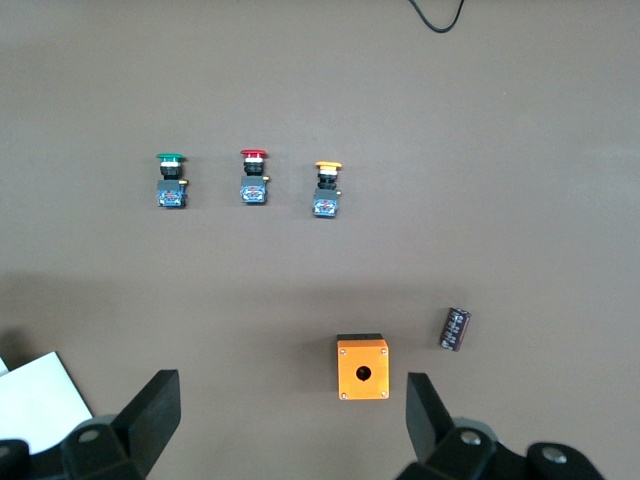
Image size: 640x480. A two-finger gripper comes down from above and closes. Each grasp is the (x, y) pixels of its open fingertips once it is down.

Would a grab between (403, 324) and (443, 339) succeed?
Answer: No

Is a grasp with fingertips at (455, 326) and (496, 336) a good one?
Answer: No

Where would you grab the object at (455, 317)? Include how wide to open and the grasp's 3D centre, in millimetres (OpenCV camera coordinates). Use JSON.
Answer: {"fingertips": [[433, 321], [472, 331]], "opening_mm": 65, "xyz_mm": [205, 134, 608]}

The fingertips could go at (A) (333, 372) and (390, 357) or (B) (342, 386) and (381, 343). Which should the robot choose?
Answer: A

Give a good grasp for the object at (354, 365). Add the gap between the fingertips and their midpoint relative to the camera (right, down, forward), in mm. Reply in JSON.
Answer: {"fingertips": [[331, 365], [390, 363]], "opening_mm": 90, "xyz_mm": [59, 188, 588]}

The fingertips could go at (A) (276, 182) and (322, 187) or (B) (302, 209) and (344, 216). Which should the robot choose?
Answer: B

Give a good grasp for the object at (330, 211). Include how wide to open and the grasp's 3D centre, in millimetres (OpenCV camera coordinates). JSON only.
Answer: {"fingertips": [[309, 188], [346, 191]], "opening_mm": 57, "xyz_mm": [7, -78, 590]}

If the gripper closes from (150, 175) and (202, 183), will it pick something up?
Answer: Yes

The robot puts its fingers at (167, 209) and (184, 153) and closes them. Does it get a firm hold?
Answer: Yes

